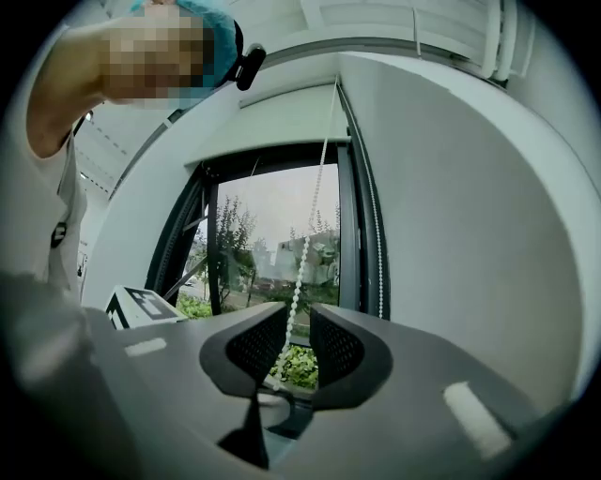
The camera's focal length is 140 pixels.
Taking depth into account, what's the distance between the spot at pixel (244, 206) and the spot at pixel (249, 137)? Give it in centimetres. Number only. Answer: 30.7
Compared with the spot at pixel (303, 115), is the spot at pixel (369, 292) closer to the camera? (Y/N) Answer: Y
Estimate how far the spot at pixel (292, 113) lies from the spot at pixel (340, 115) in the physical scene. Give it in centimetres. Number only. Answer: 22.6
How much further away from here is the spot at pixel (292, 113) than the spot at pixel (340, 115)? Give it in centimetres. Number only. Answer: 8.0
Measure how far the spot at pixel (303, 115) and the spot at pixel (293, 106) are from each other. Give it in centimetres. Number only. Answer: 17.0
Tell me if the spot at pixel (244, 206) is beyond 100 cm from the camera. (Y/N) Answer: N
